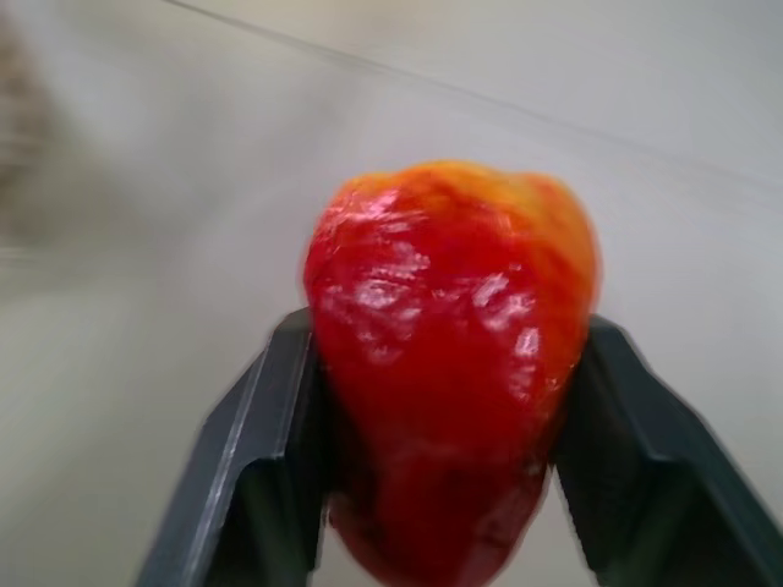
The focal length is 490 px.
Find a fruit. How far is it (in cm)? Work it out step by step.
Location: (453, 269)
Opposite edges: (328, 374), (569, 374)
Span in pixels = 569 - 328 = 241 px
Real span ≈ 3.4 cm
Distance = focal length * real span / span in pixels = 490 * 3.4 / 241 = 6.9 cm
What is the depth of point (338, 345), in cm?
6.7
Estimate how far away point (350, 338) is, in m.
0.066
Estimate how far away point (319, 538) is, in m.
0.068
